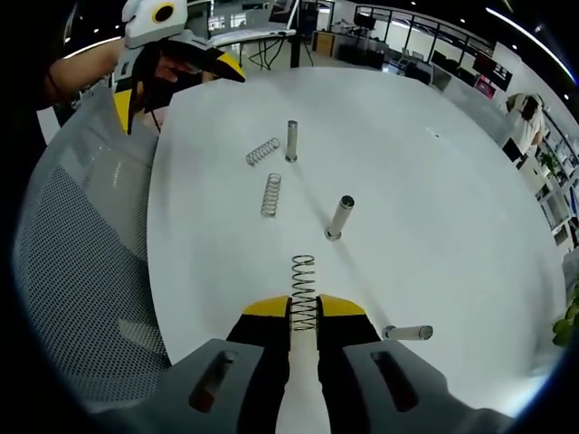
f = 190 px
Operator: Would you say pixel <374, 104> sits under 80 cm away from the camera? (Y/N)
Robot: Y
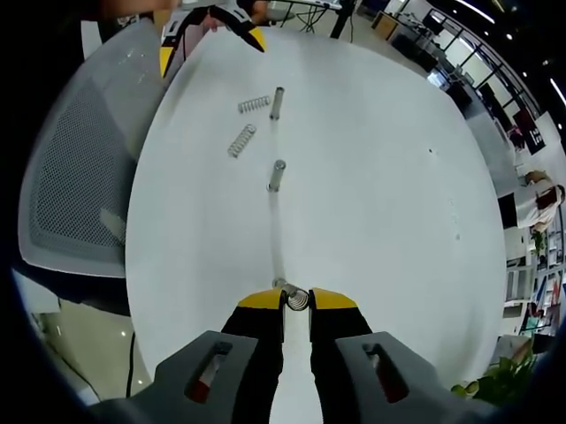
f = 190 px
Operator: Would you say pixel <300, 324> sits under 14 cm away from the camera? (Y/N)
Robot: N
